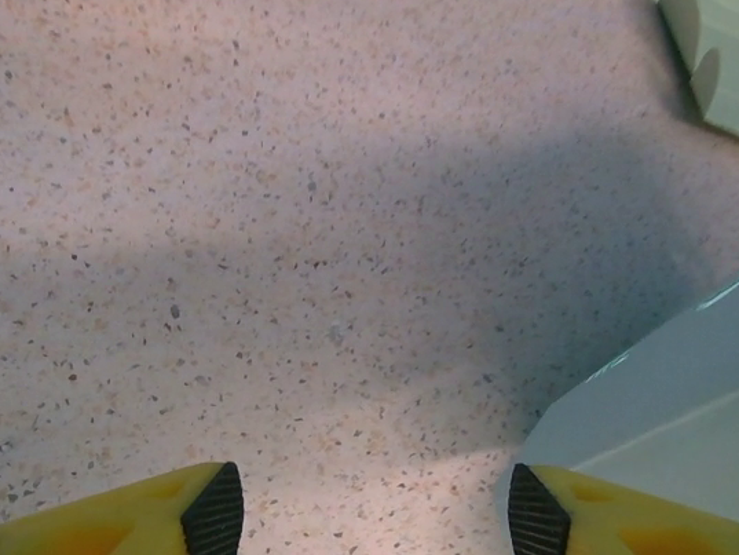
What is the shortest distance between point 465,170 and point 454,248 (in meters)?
0.050

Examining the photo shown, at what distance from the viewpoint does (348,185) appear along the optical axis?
0.256 metres

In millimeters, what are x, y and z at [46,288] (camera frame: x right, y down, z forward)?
(-116, 4, 190)

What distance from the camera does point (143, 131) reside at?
229 mm

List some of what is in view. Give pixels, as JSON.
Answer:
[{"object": "box", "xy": [699, 393]}]

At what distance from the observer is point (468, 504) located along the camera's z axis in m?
0.214

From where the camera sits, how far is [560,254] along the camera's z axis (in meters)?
0.288

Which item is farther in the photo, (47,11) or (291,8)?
(291,8)

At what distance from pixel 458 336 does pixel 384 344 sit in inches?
1.48

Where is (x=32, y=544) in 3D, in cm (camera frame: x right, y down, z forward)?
(-4.0, 3.2, 6.2)

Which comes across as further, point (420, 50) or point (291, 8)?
point (420, 50)

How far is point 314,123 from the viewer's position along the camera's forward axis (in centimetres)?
26.4

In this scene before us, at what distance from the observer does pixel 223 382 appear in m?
0.199

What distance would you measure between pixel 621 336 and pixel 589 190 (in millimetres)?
90

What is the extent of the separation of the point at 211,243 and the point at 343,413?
88 millimetres

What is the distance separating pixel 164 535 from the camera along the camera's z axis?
0.064 m

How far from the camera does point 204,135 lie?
0.784 feet

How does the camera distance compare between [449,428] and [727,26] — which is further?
[727,26]
